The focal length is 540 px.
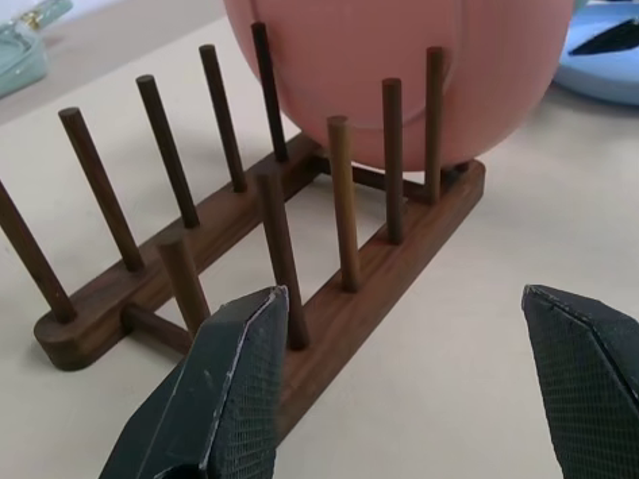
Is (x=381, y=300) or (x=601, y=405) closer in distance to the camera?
(x=601, y=405)

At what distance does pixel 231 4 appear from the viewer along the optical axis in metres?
0.30

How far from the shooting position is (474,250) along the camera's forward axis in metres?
0.27

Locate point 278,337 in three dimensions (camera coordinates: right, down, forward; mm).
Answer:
(-7, 18, 99)

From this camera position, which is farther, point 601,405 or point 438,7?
point 438,7

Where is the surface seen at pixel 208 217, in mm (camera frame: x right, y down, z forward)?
(-57, -11, 284)

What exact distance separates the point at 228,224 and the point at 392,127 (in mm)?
108

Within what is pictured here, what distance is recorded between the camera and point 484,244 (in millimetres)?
272

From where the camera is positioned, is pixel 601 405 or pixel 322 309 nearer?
pixel 601 405

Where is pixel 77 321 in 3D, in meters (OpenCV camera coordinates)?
(-0.101, 0.035, 0.230)

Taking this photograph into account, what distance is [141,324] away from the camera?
23.6cm

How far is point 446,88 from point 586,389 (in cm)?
19.2

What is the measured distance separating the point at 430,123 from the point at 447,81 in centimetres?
2.0

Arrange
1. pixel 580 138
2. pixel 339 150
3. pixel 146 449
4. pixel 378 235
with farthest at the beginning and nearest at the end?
pixel 580 138 → pixel 378 235 → pixel 339 150 → pixel 146 449

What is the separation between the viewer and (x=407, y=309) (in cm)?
24.1

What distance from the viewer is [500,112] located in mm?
245

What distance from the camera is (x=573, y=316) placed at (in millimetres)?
81

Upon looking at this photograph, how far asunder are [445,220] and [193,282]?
0.16m

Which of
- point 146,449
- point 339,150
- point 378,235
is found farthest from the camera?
point 378,235

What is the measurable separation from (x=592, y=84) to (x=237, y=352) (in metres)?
0.39

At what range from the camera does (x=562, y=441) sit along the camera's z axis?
86mm

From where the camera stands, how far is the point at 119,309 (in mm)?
239

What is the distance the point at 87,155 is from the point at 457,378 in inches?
6.76
